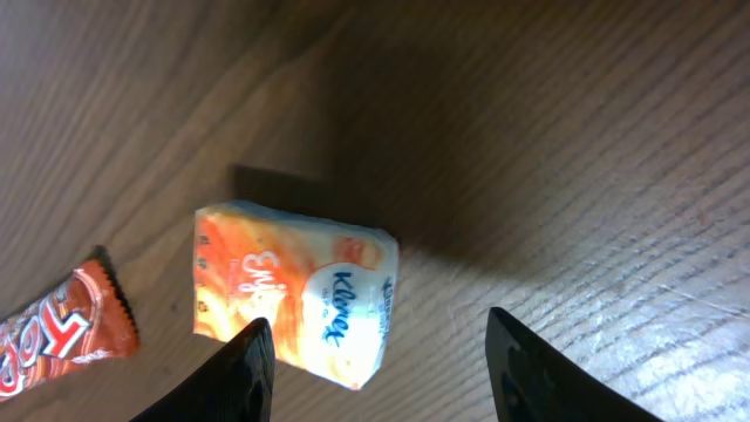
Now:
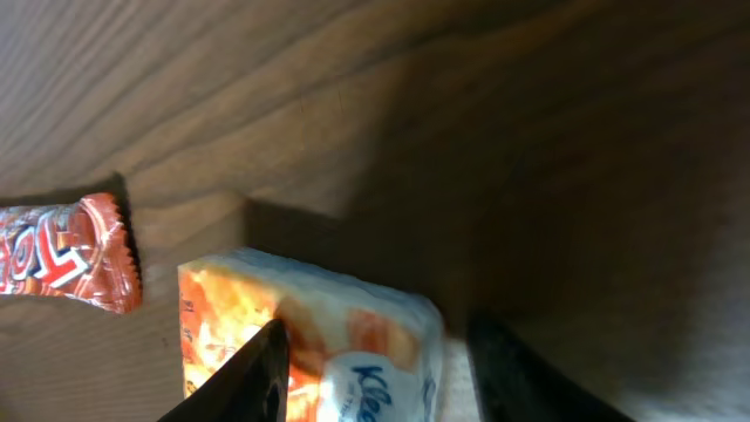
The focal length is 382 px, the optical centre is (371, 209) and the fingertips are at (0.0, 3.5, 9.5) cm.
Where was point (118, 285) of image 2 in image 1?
[117, 333]
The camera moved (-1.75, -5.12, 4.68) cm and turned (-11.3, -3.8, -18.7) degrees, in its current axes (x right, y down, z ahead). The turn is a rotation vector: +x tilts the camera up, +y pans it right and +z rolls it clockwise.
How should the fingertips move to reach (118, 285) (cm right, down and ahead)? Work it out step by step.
In image 1: (117, 333)
Lens distortion: small
Corrected for the turn = (117, 333) rotated by (11.3, 3.8, 18.7) degrees = (144, 175)
Disparity in y = 175 − 285 = -110 px
Pixels from centre = 175 − 209 = -34 px
Depth = (focal length × move down − pixels from centre × move ahead) / disparity = (382 × (-5.12) − (-34) × 4.68) / (-110) = (-1955.84 − (-159.12)) / (-110) = -1796.72 / (-110) = 16.3 cm
Right of the camera = (x − centre x) × depth / focal length = (118 − 371) × 16.3 / 382 = -10.8 cm
Down from the camera = (y − centre y) × depth / focal length = (285 − 209) × 16.3 / 382 = 3.2 cm
Offset = (right, down, depth) − fingertips = (-10.8, 3.2, 16.3) − (0.0, 3.5, 9.5) = (-10.8, -0.3, 6.8) cm
If I closed now, would that point be between the fingertips? no
